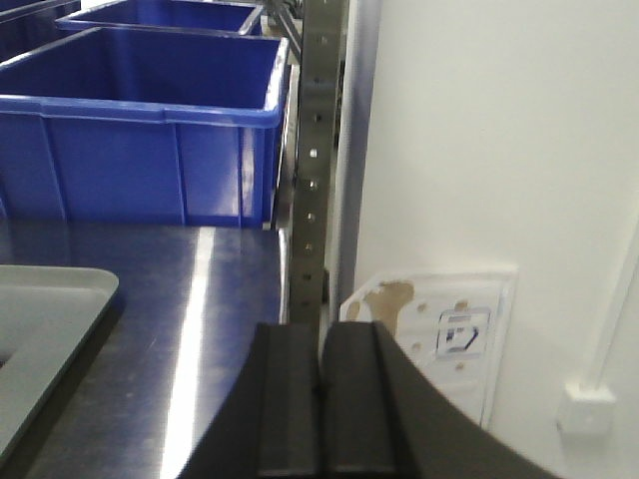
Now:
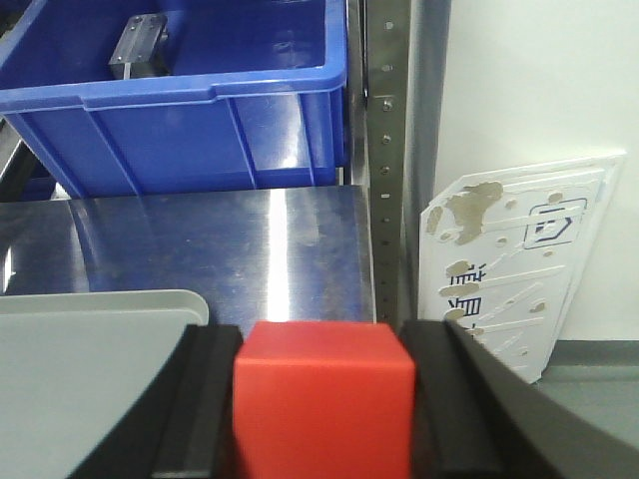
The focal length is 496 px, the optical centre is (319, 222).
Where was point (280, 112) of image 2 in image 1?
[218, 148]
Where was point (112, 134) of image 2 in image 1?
[57, 149]
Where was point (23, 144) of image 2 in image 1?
out of view
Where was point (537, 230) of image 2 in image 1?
[448, 337]
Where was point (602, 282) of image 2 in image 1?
[512, 410]
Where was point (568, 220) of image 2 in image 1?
[475, 330]
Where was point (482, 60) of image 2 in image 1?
[395, 168]
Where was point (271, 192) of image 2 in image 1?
[198, 226]
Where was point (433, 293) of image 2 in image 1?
hidden
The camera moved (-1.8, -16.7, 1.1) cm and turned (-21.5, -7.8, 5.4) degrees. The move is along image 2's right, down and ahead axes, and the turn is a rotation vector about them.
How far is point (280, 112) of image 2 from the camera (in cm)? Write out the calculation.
Match in image 1: (218, 148)
Lens distortion: small
Without the rotation = (218, 148) rotated by (21.5, 7.8, -5.4) degrees = (262, -52)
Disparity in y = -52 - 112 = -164 px
Pixels from centre = -52 - 222 = -274 px
Depth = (focal length * move down - pixels from centre * move ahead) / disparity = (496 * (-16.7) - (-274) * 1.1) / (-164) = (-8283.2 - (-301.4)) / (-164) = -7981.8 / (-164) = 48.7 cm
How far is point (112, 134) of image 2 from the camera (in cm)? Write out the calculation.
Match in image 1: (57, 149)
Lens distortion: small
Without the rotation = (57, 149) rotated by (21.5, 7.8, -5.4) degrees = (97, -25)
Disparity in y = -25 - 134 = -159 px
Pixels from centre = -25 - 222 = -247 px
Depth = (focal length * move down - pixels from centre * move ahead) / disparity = (496 * (-16.7) - (-247) * 1.1) / (-159) = (-8283.2 - (-271.7)) / (-159) = -8011.5 / (-159) = 50.4 cm
